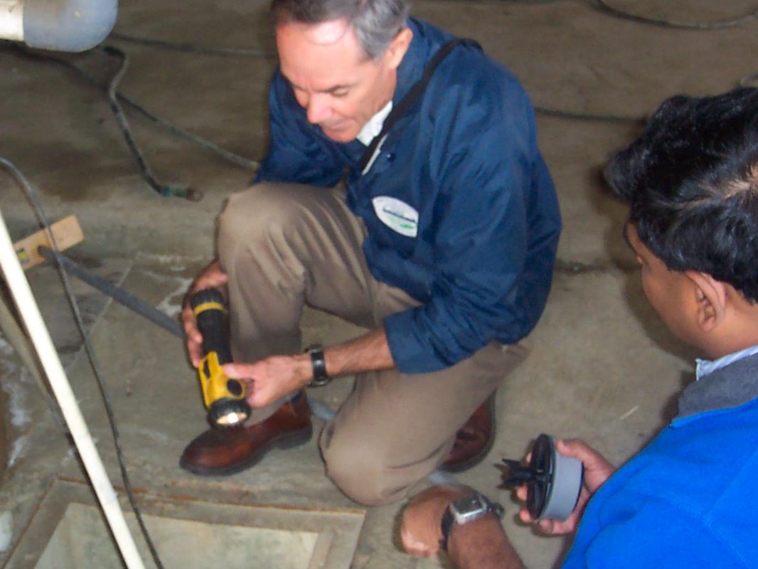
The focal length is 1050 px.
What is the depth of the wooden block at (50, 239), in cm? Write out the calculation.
Edges: (17, 257), (80, 226)
Actual size ~ 18.5 cm
Size in the image = sqrt((80 - 17)**2 + (257 - 226)**2) = 70 px
Distance = focal length * actual size / size in the image = 1050 * 18.5 / 70 = 277.5 cm
